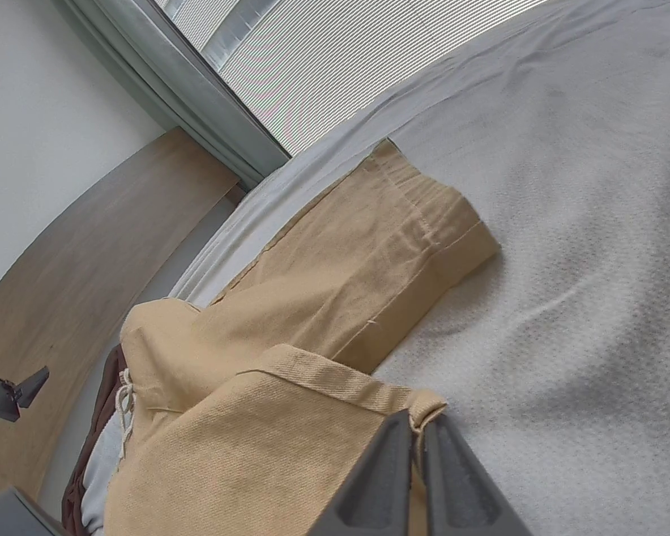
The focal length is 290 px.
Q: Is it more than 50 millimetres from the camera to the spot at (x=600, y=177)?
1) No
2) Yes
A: 2)
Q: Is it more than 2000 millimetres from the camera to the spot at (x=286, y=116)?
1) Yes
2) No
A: 2)
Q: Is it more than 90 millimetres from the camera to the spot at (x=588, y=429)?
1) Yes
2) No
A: 2)
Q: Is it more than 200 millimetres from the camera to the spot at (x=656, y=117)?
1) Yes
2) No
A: 2)
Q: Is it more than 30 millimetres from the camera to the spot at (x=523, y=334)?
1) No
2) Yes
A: 2)
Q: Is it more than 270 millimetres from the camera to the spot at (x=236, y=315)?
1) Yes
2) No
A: 2)
